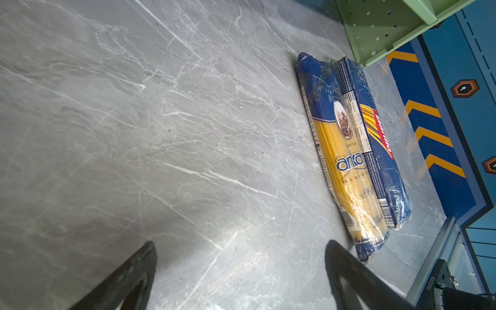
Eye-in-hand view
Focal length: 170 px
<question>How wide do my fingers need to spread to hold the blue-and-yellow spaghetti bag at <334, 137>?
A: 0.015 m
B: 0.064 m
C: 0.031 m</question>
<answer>B</answer>
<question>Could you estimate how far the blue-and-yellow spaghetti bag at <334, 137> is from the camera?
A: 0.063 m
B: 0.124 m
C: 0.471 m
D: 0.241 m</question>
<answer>D</answer>
